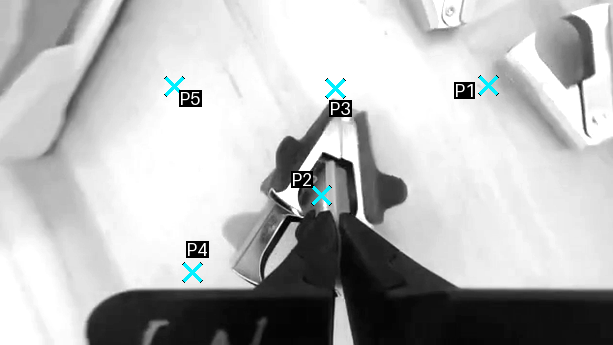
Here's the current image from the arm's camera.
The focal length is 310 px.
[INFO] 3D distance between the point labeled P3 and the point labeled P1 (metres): 0.072
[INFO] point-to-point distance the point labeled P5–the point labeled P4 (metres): 0.094
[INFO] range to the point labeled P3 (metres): 0.152
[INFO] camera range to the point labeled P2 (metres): 0.121
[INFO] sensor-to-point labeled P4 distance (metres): 0.156
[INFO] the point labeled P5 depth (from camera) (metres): 0.160
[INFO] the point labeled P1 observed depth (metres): 0.146
